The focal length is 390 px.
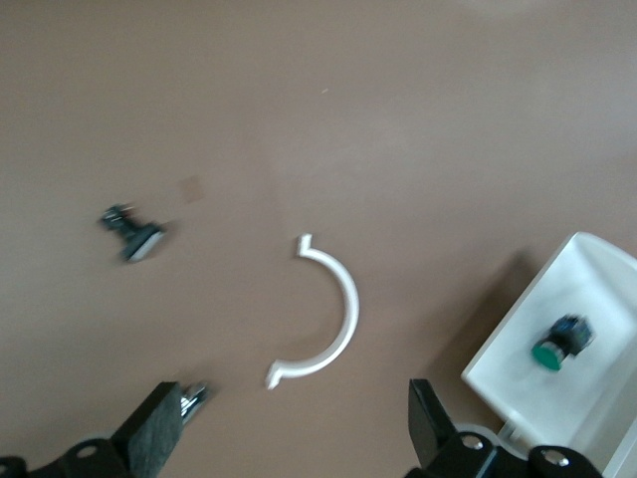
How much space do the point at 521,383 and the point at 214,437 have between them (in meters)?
0.428

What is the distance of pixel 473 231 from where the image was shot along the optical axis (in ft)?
1.869

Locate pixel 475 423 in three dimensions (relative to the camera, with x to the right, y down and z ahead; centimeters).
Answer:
(23.2, 27.2, 57.7)

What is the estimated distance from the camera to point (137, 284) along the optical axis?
454mm

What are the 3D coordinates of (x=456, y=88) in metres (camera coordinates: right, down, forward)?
(0.196, -0.226, 0.559)

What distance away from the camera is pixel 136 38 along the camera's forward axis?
450mm

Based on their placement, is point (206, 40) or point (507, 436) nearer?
point (206, 40)

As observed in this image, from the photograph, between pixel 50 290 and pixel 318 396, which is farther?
pixel 318 396

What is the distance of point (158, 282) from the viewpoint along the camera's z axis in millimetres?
460

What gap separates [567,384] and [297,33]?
63.5 centimetres

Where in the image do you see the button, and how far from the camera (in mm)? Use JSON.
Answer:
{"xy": [559, 342], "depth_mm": 530}

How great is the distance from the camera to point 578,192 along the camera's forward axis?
24.32 inches

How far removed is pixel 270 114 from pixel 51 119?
24.7 cm

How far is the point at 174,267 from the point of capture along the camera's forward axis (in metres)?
0.465

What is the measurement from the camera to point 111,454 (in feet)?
0.336

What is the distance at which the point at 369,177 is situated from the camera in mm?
527

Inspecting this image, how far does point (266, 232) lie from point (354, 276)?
0.133m
